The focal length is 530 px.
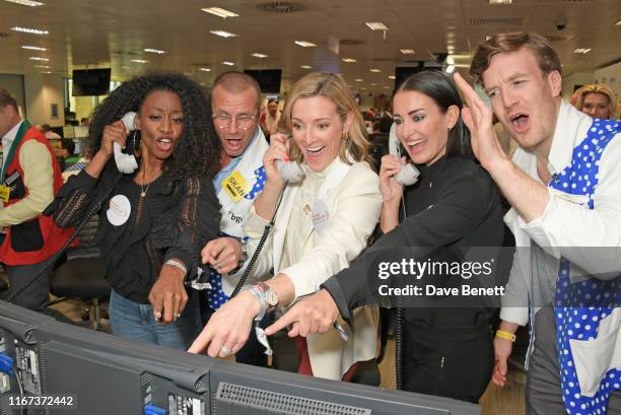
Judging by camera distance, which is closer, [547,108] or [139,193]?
[547,108]

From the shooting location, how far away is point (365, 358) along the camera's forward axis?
168cm

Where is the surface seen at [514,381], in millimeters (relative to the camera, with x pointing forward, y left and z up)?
(3402, -1309, -1111)

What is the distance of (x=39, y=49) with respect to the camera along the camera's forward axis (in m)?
13.9

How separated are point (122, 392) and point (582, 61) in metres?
18.6

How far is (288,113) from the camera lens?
1.80 metres

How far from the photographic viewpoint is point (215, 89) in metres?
2.18

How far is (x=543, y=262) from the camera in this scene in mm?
1621

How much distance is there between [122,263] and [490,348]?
1267mm

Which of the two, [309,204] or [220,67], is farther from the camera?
[220,67]

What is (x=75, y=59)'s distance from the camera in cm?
1630

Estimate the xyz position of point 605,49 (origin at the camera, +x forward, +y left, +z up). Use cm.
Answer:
(1370, -760, 408)

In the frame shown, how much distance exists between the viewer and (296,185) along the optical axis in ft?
6.03

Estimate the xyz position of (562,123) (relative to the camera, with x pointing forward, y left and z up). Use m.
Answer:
(1.42, -0.67, 0.23)

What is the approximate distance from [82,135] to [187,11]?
345cm

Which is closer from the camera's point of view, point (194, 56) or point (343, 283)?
point (343, 283)

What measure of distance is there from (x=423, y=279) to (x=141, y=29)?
1060 cm

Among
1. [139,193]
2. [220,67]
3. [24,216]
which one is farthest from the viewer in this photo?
[220,67]

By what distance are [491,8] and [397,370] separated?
826 cm

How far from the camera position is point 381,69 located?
65.8ft

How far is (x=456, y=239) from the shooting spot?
1549 mm

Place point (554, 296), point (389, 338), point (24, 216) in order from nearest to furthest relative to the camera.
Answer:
1. point (554, 296)
2. point (24, 216)
3. point (389, 338)

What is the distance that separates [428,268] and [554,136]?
503 millimetres
